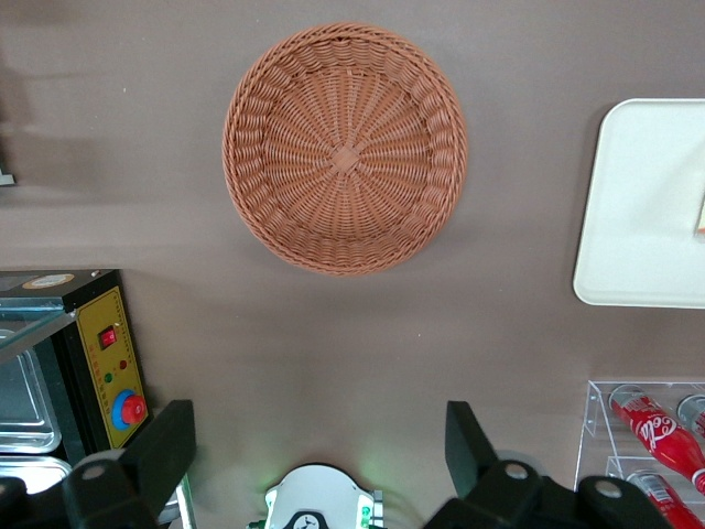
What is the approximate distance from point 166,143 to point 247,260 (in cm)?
19.0

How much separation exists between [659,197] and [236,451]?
74.0cm

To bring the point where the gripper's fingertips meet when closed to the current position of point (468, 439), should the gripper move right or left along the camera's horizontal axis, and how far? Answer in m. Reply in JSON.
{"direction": "right", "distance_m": 0.044}

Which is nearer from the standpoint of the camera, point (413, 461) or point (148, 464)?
point (148, 464)

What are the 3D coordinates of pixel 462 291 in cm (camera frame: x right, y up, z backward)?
(15.1, -3.0, -60.7)

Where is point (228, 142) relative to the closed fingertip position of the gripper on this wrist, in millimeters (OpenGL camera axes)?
(-141, 206, -351)

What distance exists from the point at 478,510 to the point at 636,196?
0.588 meters

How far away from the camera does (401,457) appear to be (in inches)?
27.78

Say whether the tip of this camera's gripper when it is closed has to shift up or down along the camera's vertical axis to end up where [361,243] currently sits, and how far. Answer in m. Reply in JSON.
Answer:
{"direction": "up", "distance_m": 0.089}

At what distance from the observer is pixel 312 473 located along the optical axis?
27.40 inches

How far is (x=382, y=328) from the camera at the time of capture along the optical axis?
0.634 meters

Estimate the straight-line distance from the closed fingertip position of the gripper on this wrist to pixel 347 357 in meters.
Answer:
0.498

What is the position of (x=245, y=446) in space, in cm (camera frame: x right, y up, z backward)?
(-18.8, -30.0, -72.4)

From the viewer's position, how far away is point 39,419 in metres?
0.608

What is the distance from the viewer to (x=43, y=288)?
558 mm

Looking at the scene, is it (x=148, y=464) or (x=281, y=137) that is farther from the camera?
(x=281, y=137)

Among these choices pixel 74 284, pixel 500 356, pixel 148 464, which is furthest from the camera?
pixel 500 356

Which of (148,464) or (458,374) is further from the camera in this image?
(458,374)

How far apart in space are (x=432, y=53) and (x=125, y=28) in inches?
15.16

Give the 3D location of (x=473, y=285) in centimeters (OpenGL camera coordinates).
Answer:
(16.6, -2.2, -60.3)

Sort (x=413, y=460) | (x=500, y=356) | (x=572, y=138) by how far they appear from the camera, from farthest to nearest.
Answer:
(x=413, y=460)
(x=500, y=356)
(x=572, y=138)

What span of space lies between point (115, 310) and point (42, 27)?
377 millimetres

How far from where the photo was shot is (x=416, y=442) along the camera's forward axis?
27.31 inches

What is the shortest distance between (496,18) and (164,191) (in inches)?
18.89

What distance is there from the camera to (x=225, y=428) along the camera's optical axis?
28.15 inches

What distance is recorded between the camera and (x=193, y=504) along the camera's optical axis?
2.538ft

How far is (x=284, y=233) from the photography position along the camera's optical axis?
1.865 ft
